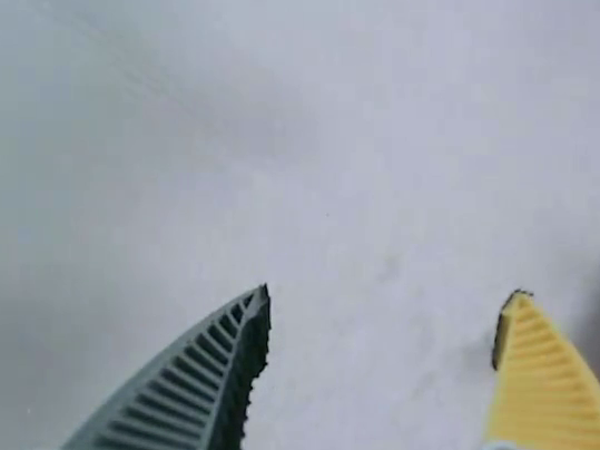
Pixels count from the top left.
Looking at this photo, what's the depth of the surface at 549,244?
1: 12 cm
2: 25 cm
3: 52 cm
2
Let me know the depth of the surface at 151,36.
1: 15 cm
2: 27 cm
2
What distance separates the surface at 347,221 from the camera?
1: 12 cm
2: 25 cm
2
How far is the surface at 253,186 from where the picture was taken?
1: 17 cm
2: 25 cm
2
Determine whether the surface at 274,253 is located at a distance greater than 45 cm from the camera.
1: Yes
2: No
2
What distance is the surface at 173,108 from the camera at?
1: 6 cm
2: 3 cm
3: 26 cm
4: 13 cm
3
